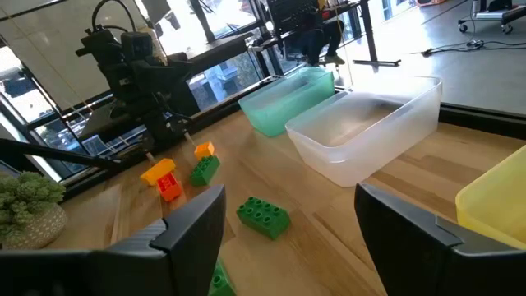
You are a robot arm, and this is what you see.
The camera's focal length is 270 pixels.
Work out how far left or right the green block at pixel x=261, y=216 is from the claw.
Left 1.8 cm
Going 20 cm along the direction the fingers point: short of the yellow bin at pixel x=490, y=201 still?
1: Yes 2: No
2
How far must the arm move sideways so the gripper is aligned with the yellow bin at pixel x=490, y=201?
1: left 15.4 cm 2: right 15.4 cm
2
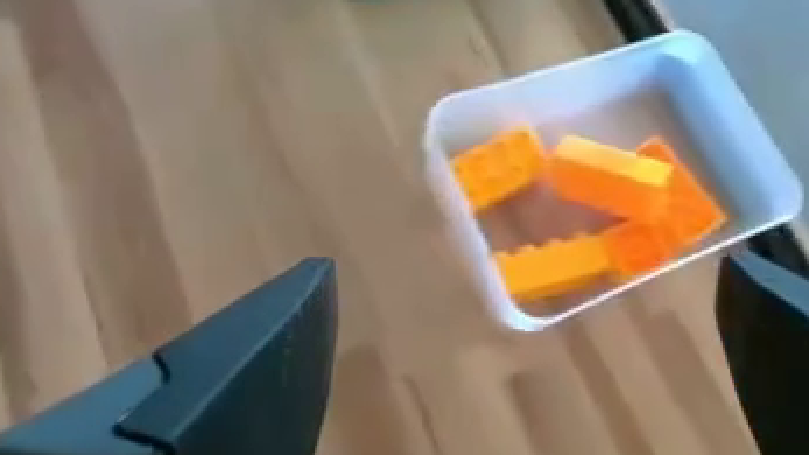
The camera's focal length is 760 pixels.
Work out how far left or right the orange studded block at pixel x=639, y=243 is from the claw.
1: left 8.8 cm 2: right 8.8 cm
2
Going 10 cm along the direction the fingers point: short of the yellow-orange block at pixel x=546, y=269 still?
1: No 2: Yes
2
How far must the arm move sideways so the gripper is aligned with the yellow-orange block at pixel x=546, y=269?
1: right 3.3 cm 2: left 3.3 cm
1
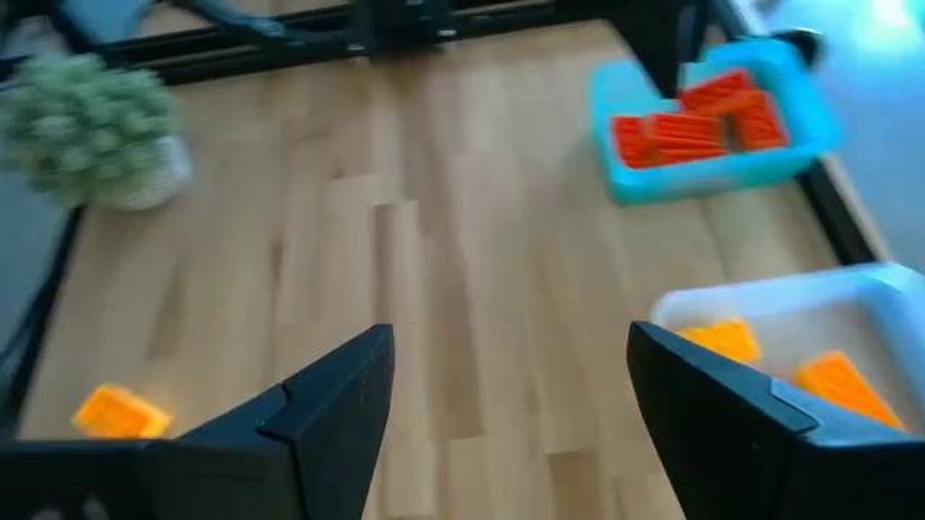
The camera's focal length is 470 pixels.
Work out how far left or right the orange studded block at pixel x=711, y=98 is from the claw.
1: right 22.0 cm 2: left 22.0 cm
1
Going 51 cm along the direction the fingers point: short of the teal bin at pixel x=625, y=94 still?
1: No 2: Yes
1
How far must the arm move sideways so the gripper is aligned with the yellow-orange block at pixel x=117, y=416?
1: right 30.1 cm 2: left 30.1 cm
2
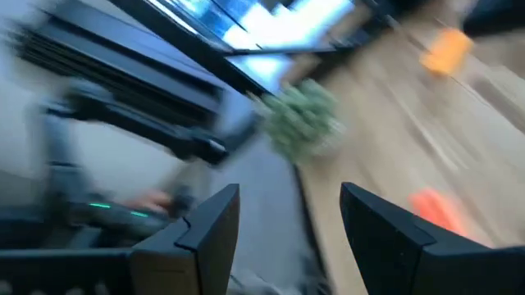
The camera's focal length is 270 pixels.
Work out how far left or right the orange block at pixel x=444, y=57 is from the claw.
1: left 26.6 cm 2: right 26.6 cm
2
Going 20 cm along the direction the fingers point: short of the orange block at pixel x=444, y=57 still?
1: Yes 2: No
1
